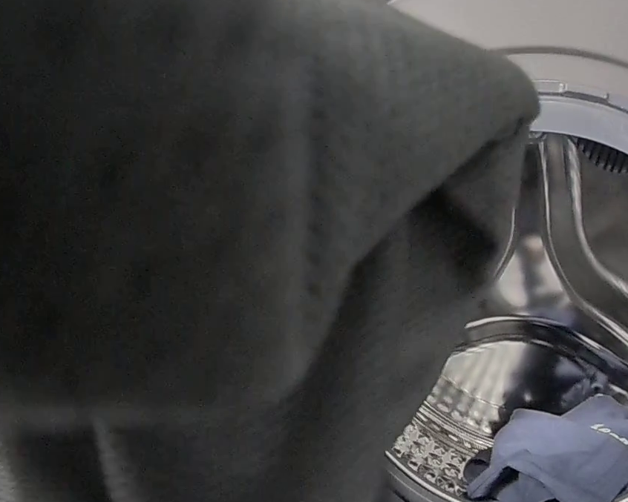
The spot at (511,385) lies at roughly 524mm from the camera.
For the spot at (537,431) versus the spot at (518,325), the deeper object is the spot at (518,325).
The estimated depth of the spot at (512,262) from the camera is 454mm.
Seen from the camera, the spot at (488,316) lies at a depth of 491mm.
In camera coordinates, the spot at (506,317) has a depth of 473mm.
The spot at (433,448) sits 499mm from the camera.
